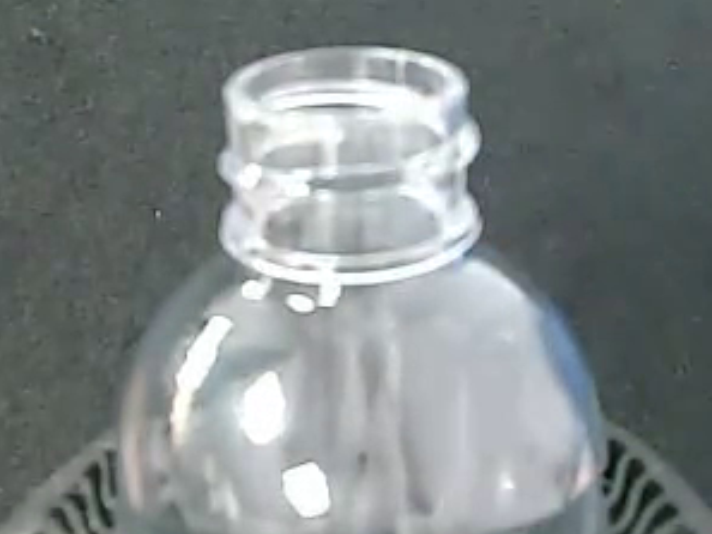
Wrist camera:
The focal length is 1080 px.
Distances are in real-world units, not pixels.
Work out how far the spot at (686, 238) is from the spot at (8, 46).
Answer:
18.6 cm
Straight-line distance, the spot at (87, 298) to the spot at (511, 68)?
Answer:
12.5 cm
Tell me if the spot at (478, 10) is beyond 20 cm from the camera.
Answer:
yes
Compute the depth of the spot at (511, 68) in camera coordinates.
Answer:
28.9 cm
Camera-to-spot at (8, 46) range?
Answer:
29.9 cm
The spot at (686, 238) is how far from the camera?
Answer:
26.9 cm
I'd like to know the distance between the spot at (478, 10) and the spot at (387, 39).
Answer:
2.7 cm
